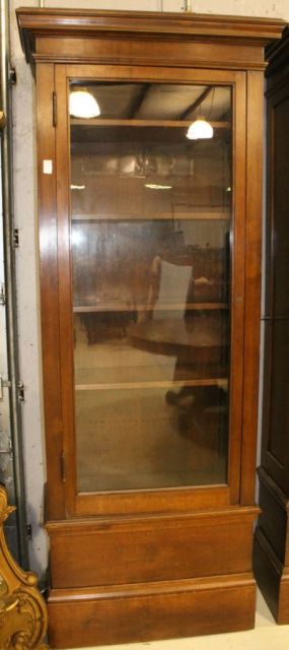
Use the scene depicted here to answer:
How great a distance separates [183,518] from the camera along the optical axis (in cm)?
146

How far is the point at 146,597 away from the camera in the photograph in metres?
1.48

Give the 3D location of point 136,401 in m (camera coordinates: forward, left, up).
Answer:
(1.53, 0.03, -0.24)

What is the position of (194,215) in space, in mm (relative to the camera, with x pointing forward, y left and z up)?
(1450, -150, 328)

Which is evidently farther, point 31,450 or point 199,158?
point 31,450

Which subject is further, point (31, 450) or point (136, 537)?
point (31, 450)

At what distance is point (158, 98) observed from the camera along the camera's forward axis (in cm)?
137

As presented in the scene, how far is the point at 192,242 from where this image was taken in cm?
147

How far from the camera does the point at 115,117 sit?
1382 mm

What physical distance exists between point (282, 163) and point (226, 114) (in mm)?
320

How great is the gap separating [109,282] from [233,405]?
524mm

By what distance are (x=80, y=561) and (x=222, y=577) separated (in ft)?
1.48

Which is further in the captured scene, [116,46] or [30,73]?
[30,73]

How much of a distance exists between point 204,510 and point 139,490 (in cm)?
21

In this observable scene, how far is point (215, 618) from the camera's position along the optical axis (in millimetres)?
1524

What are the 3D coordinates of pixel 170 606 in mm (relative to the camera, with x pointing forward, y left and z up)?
(1497, -82, -875)

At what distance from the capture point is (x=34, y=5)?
5.19ft

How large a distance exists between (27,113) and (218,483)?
1.35 m

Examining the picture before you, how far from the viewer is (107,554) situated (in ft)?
4.81

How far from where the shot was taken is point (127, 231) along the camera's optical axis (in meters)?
1.44

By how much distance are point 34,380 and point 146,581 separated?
75 cm
